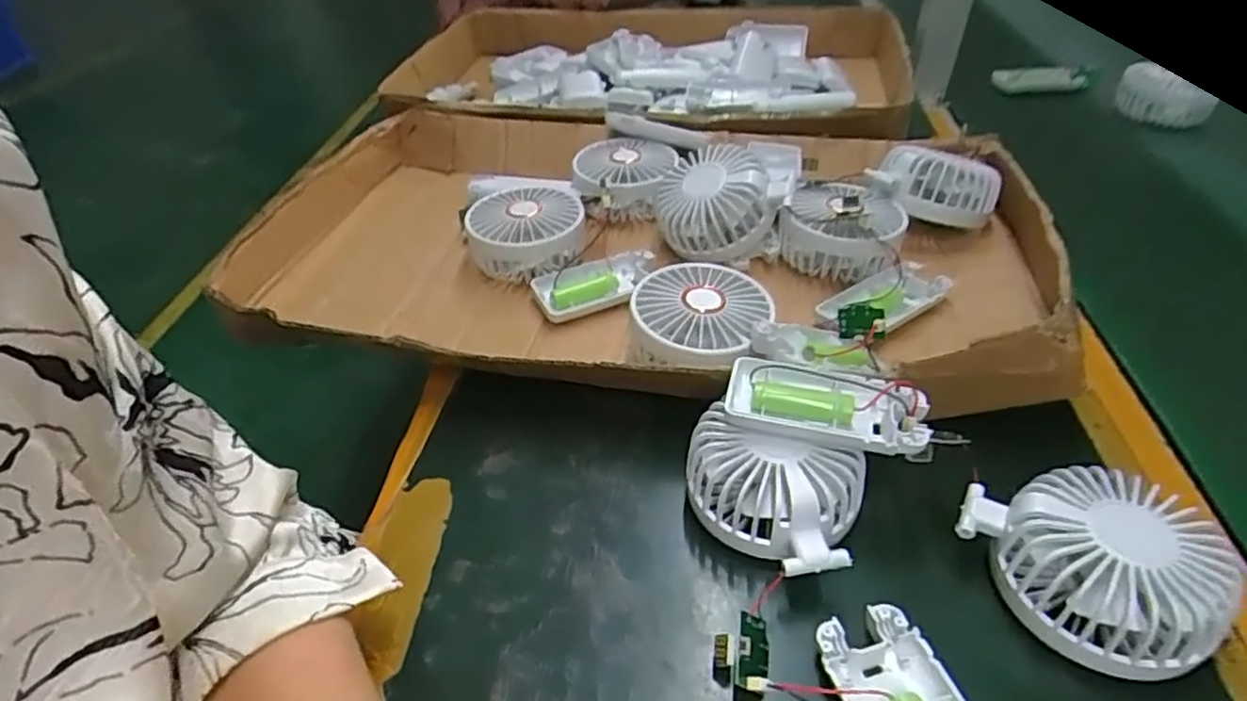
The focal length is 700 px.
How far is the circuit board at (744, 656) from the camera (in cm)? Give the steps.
Edge pixels: (741, 611), (741, 700)
Actual size ≈ 3.8 cm
Apparent size = 700 - 611 = 89 px
Distance = focal length × actual size / apparent size = 700 × 3.8 / 89 = 29.9 cm
